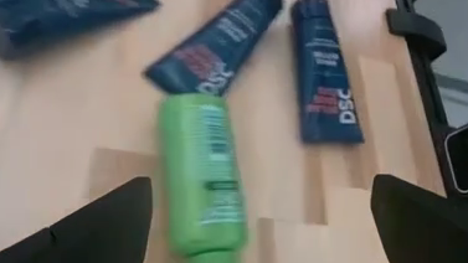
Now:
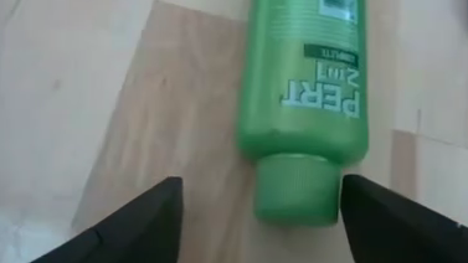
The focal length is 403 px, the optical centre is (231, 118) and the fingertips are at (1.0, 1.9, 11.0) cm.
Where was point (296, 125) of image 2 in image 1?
[207, 235]
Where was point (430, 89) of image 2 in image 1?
[278, 187]
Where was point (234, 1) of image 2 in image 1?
[150, 140]
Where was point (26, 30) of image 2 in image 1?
[2, 183]
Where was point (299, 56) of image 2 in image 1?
[202, 190]
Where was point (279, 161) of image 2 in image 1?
[200, 258]
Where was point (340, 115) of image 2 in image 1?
[231, 223]
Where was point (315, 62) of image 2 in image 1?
[212, 193]
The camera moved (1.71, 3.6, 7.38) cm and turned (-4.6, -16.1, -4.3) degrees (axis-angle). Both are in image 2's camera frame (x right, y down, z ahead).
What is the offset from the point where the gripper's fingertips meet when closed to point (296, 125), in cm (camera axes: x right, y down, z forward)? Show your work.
Match in image 1: (207, 235)
Lens distortion: small
Without the rotation = (207, 235) rotated by (4.6, 16.1, 4.3) degrees = (313, 205)
Parallax in y = 205 - 125 = 80 px
Pixels from centre = 205 - 118 = 87 px
Depth = (focal length · move down - pixels from centre · move ahead) / parallax = (403 · 3.6 - 87 · 7.38) / 80 = (1450.8 - 642.06) / 80 = 808.74 / 80 = 10.1 cm
Right of the camera = (x - centre x) · depth / focal length = (296 - 231) · 10.1 / 403 = 1.6 cm
Down from the camera = (y - centre y) · depth / focal length = (125 - 118) · 10.1 / 403 = 0.2 cm
Offset = (right, down, depth) - fingertips = (1.6, 0.2, 10.1) - (1.0, 1.9, 11.0) = (0.6, -1.7, -0.9) cm
Is that point where the fingertips would close? no
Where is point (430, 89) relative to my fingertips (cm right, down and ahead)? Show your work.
Match in image 1: (278, 187)
Lens distortion: small
Without the rotation = (278, 187) rotated by (4.6, 16.1, 4.3) degrees = (394, 166)
Parallax in y = 166 - 89 = 77 px
Pixels from centre = 166 - 118 = 48 px
Depth = (focal length · move down - pixels from centre · move ahead) / parallax = (403 · 3.6 - 48 · 7.38) / 77 = (1450.8 - 354.24) / 77 = 1096.56 / 77 = 14.2 cm
Right of the camera = (x - centre x) · depth / focal length = (430 - 231) · 14.2 / 403 = 7.0 cm
Down from the camera = (y - centre y) · depth / focal length = (89 - 118) · 14.2 / 403 = -1.0 cm
Offset = (right, down, depth) - fingertips = (7.0, -1.0, 14.2) - (1.0, 1.9, 11.0) = (6.0, -2.9, 3.2) cm
Is that point where the fingertips would close? no
